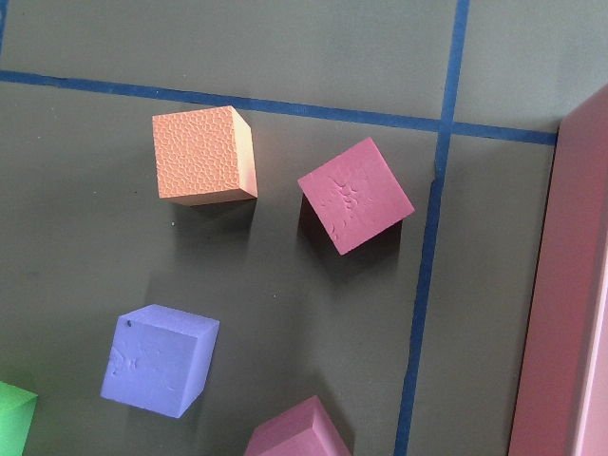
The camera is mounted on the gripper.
Does the magenta cube at pixel column 353, row 192 fit in 4cm of space side to side? -> no
Estimate the camera's range to the magenta cube at pixel column 353, row 192. -> 30.4cm
Tell me how far into the scene the purple cube at pixel column 161, row 351 sits, measured from the camera. -> 31.2cm
